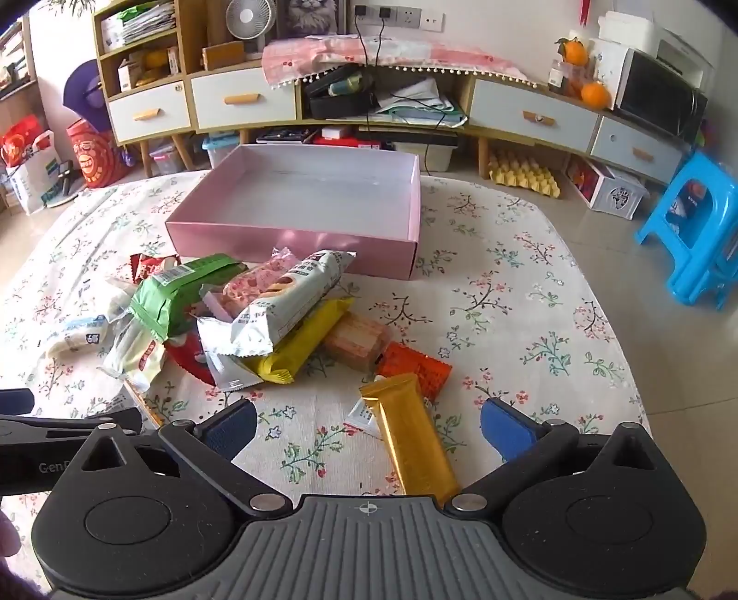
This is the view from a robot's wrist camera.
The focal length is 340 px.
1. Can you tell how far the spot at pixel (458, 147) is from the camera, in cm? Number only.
113.7
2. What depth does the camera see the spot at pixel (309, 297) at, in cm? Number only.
23.4
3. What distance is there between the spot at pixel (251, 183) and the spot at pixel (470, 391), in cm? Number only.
37.4
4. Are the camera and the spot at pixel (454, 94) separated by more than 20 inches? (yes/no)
Yes.
